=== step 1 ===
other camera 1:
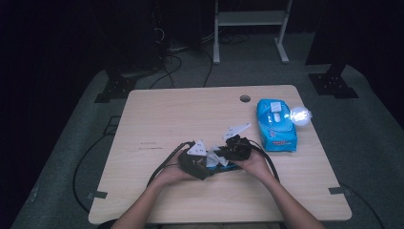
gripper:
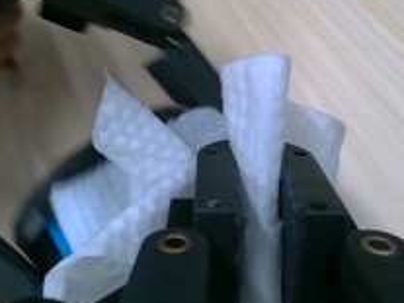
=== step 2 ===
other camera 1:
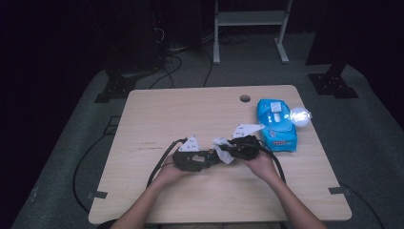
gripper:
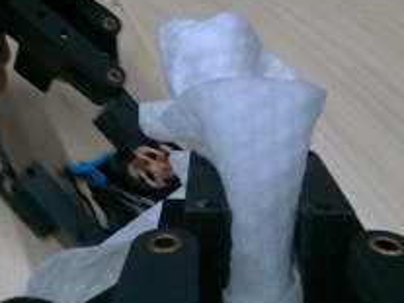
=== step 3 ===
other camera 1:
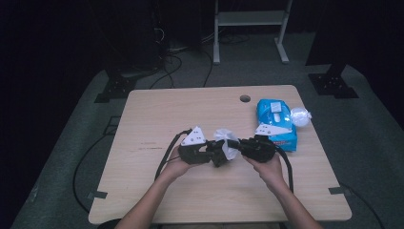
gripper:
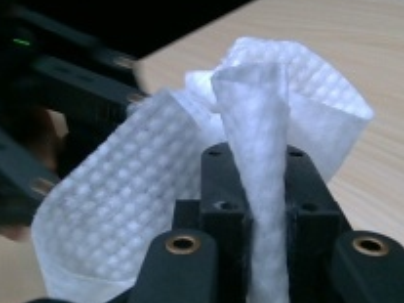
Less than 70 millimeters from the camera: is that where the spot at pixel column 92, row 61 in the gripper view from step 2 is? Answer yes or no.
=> No.
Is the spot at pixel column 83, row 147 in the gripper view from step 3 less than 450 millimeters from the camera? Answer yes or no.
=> Yes.
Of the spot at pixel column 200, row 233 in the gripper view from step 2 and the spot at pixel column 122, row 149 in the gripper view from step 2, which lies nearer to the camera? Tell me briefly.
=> The spot at pixel column 200, row 233 in the gripper view from step 2 is closer.
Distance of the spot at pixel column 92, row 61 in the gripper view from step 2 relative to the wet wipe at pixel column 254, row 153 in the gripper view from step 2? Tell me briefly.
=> The distance is about 98 millimeters.
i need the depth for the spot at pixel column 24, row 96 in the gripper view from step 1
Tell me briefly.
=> Estimated at 185 millimeters.
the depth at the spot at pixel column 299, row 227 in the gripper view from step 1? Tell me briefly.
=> It's roughly 72 millimeters from the lens.
